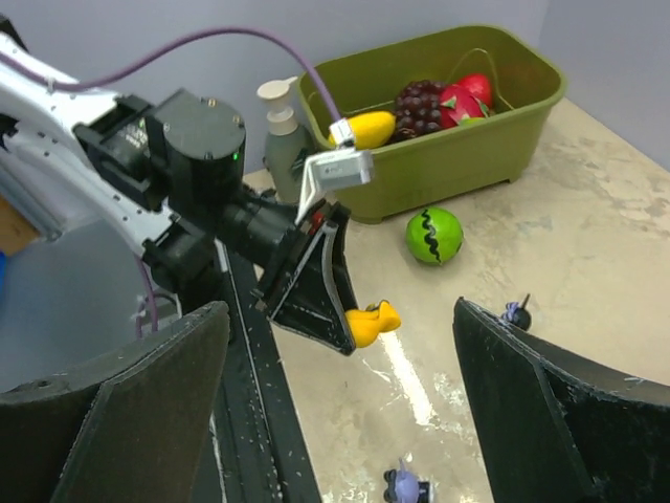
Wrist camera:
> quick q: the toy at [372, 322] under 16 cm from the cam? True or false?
false
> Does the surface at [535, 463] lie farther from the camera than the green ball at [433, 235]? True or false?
false
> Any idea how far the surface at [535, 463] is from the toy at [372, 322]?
28.6 cm
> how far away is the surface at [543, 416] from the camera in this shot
8.1 cm
